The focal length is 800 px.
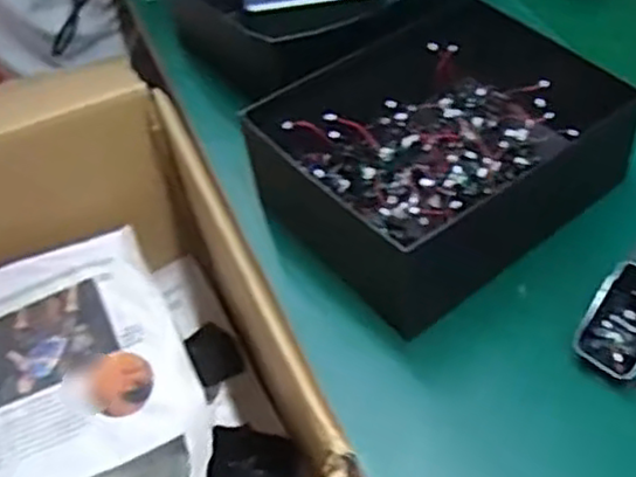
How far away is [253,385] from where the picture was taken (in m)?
0.719

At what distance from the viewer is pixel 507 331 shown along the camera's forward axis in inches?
21.00

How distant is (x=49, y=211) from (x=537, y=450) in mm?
484

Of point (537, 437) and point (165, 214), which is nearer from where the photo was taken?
point (537, 437)

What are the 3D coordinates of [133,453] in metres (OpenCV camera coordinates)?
(-0.133, 0.158, 0.621)

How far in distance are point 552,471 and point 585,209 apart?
0.641 feet

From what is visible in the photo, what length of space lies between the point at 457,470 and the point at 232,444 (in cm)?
22.8

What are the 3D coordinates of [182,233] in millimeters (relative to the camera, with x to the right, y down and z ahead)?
(-117, -5, 725)

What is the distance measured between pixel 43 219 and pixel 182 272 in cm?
13.7

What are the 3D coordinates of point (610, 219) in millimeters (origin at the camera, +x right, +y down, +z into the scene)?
(216, -14, 567)

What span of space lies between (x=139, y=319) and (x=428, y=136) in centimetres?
27.1

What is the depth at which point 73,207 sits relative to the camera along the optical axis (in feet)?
2.411

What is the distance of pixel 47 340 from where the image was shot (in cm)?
64.8

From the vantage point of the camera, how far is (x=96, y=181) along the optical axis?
0.713 meters

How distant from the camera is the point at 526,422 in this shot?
502 millimetres

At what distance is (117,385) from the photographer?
632 millimetres

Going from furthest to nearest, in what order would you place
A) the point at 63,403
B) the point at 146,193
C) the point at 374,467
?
the point at 146,193 → the point at 63,403 → the point at 374,467

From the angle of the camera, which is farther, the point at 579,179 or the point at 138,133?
the point at 138,133

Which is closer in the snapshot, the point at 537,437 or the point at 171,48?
the point at 537,437

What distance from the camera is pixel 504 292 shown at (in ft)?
1.800

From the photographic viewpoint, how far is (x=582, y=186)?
0.561 m

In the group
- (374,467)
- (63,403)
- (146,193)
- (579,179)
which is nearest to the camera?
(374,467)

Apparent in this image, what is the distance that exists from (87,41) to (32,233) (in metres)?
0.256
